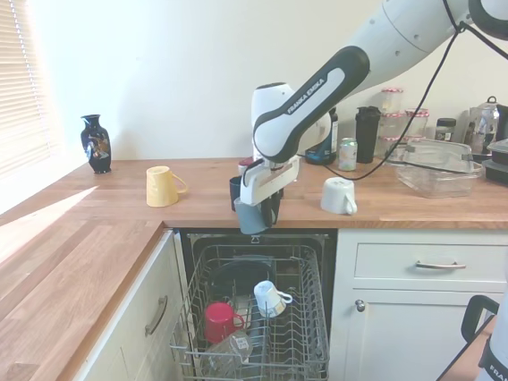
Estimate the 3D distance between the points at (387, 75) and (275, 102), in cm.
24.5
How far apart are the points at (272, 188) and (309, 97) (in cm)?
29.7
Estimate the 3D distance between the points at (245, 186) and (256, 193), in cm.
3.0
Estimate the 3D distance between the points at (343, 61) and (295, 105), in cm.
10.5
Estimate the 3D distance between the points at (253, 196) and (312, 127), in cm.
20.5
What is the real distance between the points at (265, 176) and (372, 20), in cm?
38.3
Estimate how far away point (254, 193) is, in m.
0.81
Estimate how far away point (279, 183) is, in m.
0.88
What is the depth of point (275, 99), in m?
0.75
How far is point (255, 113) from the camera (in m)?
0.79
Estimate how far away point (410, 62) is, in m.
0.54
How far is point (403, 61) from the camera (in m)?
0.54
